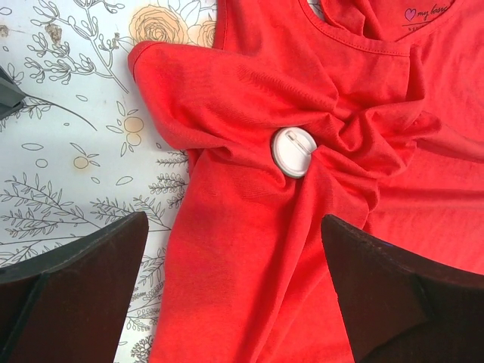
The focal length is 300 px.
left or right to line up w/ the red cloth located at [249, 296]?
Right.
how much to nudge the hand left or right for the printed pink heart located at [411, 13]
Right by 7 inches.
How far forward must the end effector still travel before its fingertips come level with the printed pink heart located at [411, 13]?
9 inches.
Distance of the red cloth located at [249, 296] from the lens?
9 inches.
